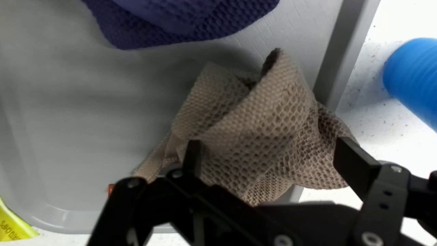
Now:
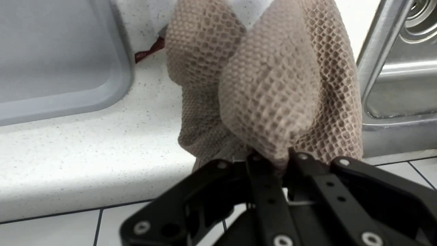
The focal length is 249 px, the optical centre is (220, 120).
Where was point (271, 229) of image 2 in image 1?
on the gripper
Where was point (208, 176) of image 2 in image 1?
on the gripper
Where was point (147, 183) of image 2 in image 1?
out of view
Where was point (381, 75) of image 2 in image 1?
out of view
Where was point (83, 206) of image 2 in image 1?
out of view
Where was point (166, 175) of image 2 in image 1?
out of view
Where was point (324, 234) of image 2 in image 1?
on the gripper
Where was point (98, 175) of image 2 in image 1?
out of view
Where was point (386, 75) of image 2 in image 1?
out of view
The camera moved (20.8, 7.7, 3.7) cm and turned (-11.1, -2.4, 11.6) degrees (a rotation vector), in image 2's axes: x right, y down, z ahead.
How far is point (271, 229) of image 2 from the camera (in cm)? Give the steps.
In image 1: it moves with the camera, so can't triangulate
Depth by eye: about 7.3 cm
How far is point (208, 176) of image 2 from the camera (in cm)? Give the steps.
In image 1: it moves with the camera, so can't triangulate
Depth by eye: about 11.1 cm
